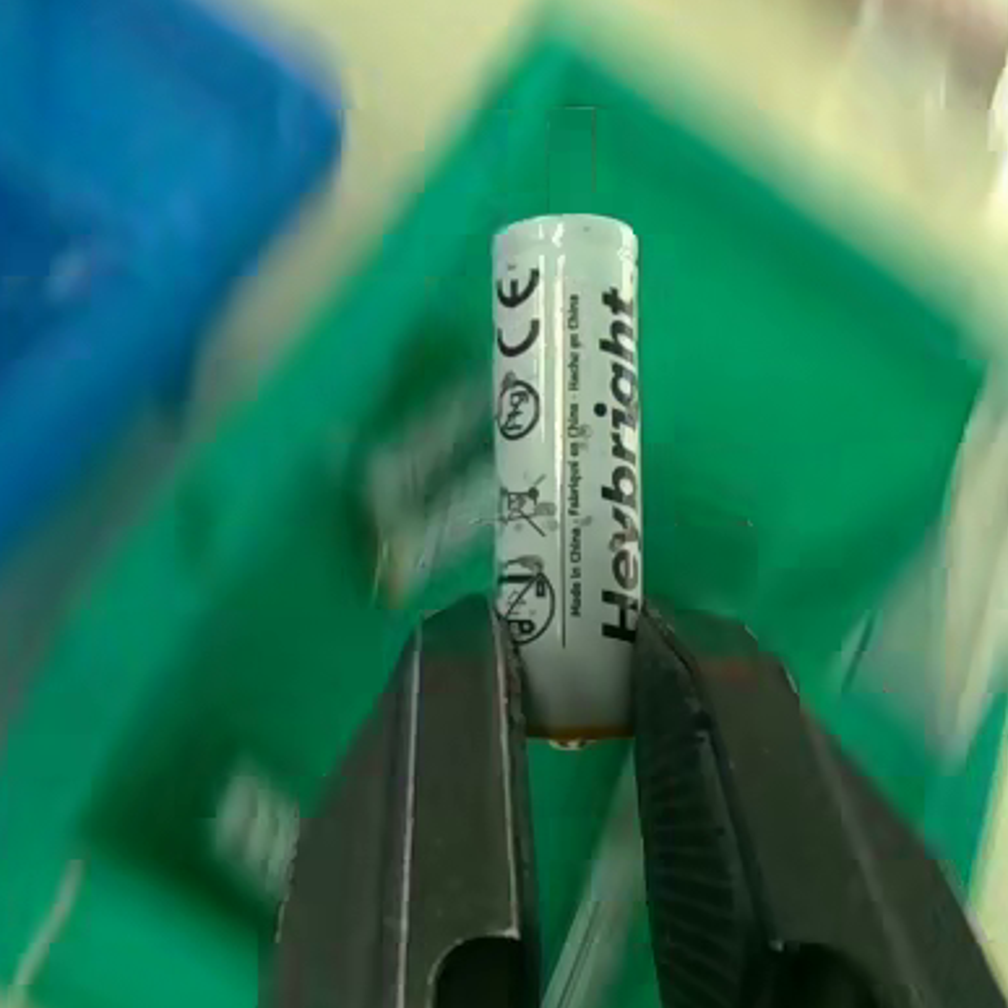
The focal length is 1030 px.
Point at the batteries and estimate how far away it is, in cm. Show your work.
Position in the image: (561, 454)
Edge pixels: (564, 214), (572, 743)
Span in pixels = √((572 − 564)² + (743 − 214)²) = 529 px
Real span ≈ 5.2 cm
Depth = focal length × real span ÷ span in pixels = 1030 × 5.2 ÷ 529 = 10.1 cm
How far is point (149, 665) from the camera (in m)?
0.12
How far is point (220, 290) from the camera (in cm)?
15.1
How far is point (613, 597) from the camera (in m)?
0.09
